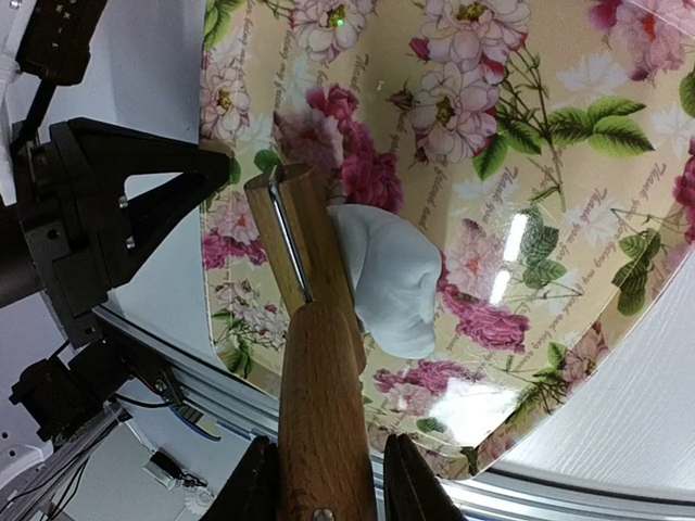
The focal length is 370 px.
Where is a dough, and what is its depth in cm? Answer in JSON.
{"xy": [386, 282], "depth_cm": 13.9}
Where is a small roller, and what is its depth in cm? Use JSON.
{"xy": [320, 380], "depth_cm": 10.0}
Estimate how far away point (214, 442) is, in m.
0.410
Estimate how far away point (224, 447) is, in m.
0.404
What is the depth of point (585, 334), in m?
0.137
